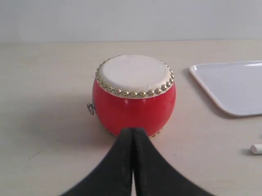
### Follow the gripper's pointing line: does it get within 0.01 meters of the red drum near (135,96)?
Nope

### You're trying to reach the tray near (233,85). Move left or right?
right

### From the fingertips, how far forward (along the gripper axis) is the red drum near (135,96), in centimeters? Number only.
15.0

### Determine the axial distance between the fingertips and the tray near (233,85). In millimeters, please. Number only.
340

